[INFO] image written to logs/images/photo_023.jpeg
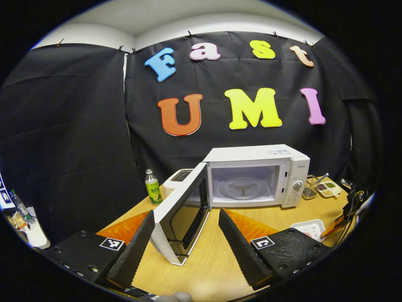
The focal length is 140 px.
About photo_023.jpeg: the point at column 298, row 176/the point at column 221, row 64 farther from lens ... The point at column 221, row 64.
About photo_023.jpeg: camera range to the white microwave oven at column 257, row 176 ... 63.4 centimetres.
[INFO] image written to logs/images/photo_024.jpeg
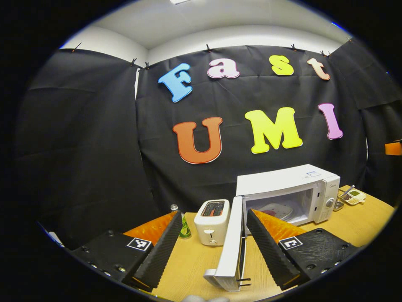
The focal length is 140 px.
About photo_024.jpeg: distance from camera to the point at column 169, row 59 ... 81.5 centimetres.
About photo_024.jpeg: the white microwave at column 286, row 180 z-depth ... 41.3 centimetres.
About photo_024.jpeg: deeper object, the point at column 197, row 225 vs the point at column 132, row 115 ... The point at column 132, row 115.
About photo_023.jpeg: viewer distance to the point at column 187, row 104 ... 79.8 centimetres.
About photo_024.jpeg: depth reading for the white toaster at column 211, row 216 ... 42.5 centimetres.
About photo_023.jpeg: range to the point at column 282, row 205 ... 43.0 centimetres.
